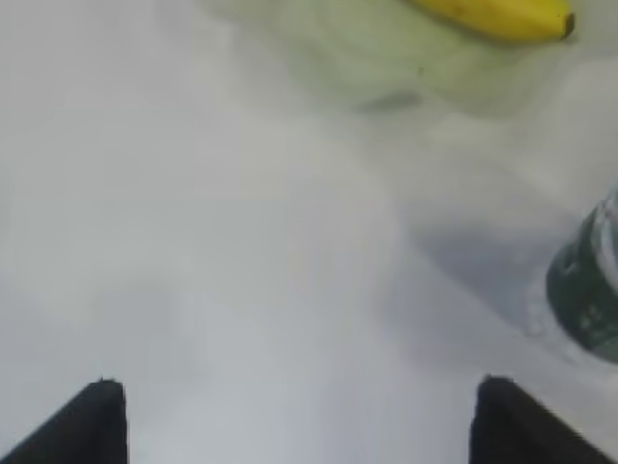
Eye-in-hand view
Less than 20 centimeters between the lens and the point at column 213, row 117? No.
